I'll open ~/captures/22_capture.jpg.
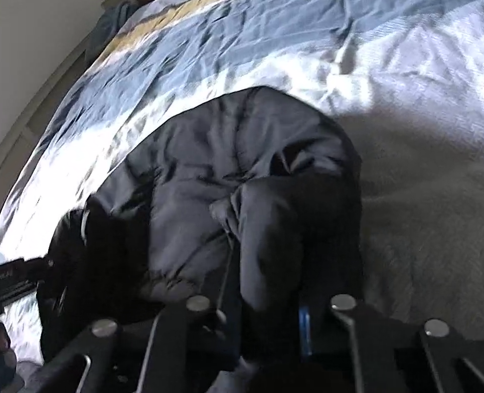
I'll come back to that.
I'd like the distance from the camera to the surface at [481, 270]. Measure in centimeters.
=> 12.8
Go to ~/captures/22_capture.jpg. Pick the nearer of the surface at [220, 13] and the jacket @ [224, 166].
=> jacket @ [224, 166]
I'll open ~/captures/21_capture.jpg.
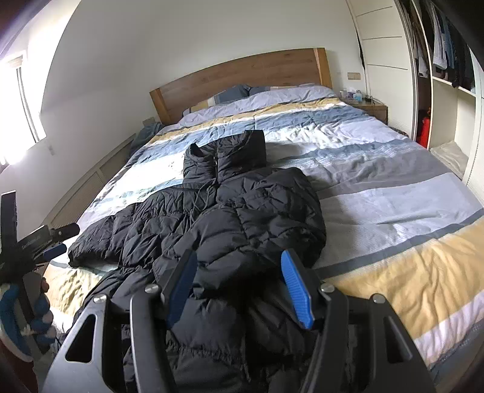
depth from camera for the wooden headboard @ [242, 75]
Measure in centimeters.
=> 148.7
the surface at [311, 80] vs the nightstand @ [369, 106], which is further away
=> surface at [311, 80]
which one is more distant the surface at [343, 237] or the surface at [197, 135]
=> surface at [197, 135]
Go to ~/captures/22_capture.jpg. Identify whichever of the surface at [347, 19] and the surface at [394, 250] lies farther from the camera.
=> surface at [347, 19]
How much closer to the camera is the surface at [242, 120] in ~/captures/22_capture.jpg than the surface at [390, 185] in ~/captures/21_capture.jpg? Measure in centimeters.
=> 16.6
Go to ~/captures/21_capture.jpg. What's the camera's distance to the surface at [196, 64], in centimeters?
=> 144.9
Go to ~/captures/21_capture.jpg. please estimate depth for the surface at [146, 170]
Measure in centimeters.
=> 92.6
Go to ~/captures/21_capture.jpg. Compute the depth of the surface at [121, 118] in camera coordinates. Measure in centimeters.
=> 169.8
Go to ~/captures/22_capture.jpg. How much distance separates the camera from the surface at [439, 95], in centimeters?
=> 20.3
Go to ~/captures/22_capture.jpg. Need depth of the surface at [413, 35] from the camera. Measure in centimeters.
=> 25.5
